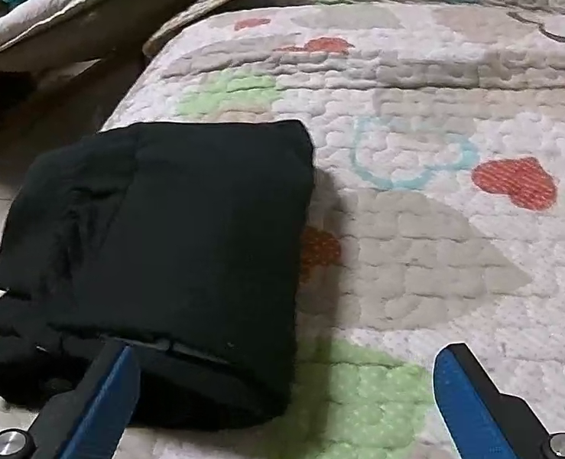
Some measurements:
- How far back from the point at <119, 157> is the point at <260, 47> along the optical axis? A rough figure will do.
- 21 cm
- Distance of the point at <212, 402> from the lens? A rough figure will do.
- 17 cm
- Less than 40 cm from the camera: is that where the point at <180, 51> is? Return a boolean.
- false
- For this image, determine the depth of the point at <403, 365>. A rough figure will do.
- 22 cm
